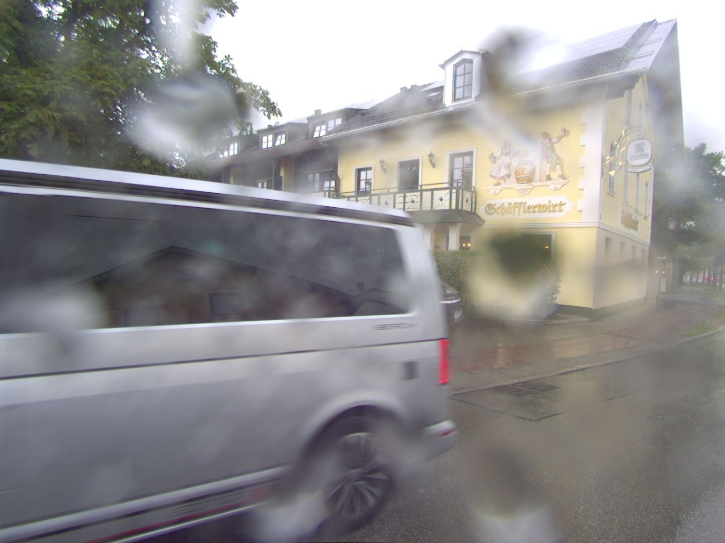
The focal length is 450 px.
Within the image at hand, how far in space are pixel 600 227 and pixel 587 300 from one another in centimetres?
235

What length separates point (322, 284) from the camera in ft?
8.32

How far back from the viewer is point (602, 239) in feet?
50.7

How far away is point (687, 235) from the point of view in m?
27.3

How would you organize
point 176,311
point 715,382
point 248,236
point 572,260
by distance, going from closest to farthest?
point 176,311, point 248,236, point 715,382, point 572,260

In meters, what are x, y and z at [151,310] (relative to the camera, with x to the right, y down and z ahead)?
(-1.00, 0.18, 2.08)

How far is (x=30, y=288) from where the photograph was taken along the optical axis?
1.83m

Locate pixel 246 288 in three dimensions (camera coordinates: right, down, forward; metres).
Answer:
(-0.61, 0.08, 2.32)

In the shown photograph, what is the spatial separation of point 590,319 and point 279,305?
13.4 meters

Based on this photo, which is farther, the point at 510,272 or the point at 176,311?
the point at 510,272

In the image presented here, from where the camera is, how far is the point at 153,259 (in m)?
2.00

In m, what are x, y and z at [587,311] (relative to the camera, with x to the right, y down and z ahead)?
(6.89, 1.19, 13.97)

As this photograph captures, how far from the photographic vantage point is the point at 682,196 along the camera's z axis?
25677 millimetres

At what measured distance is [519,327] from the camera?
42.9 feet

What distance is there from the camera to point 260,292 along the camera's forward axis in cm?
246

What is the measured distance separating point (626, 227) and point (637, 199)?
2.89 metres

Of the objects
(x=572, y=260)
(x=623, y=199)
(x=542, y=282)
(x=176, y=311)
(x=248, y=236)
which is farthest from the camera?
(x=623, y=199)

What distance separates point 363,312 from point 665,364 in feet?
24.8

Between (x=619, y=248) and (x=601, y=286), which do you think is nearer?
(x=601, y=286)

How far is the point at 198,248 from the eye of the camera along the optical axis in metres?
2.21

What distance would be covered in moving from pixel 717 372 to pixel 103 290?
8.82m

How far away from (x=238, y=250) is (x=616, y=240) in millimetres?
17625

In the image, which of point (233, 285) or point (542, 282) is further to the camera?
point (542, 282)
